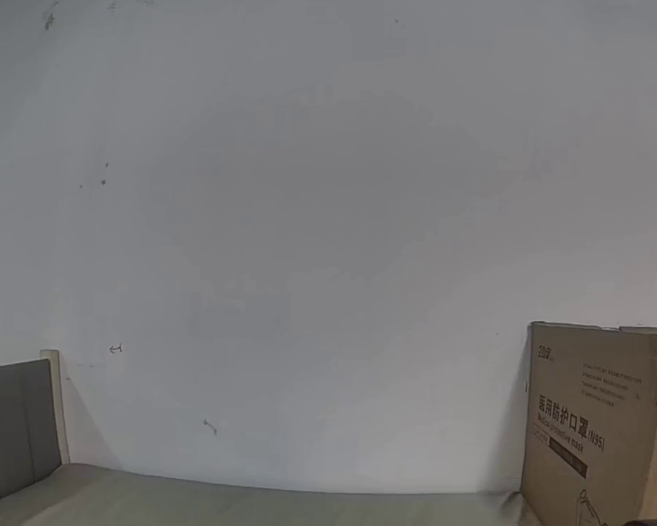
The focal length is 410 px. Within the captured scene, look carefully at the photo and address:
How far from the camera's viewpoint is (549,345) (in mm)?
896

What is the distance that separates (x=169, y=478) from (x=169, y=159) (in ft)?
3.234

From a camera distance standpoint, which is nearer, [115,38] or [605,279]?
[605,279]

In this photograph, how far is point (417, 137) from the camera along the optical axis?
1.146 metres

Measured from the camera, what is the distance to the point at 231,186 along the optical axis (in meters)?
1.203

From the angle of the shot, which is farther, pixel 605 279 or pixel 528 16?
pixel 528 16

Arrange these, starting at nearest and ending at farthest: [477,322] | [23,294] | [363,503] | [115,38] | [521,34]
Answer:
[363,503] → [477,322] → [521,34] → [23,294] → [115,38]

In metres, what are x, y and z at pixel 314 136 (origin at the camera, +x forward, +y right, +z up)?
(1.188, -0.046, 0.375)

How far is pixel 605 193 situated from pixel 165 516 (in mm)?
1514

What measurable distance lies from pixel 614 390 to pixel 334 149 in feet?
3.092

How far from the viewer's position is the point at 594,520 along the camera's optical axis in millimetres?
533

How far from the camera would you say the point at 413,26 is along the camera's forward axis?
120.0cm

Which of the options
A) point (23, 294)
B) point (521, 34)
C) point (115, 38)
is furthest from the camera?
point (115, 38)

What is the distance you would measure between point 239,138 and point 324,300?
0.560 metres

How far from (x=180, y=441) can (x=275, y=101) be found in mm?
1070

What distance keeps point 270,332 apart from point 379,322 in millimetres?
305

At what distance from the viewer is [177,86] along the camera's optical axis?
4.189 feet

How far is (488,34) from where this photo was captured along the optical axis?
1.161 metres

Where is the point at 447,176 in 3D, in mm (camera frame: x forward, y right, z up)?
(1120, 328, 252)

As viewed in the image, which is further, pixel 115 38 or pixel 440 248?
pixel 115 38

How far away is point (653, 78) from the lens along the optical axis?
3.484ft

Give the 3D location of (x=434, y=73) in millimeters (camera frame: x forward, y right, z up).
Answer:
(1167, 304, 594)

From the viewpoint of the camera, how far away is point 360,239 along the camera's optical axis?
113.2 centimetres
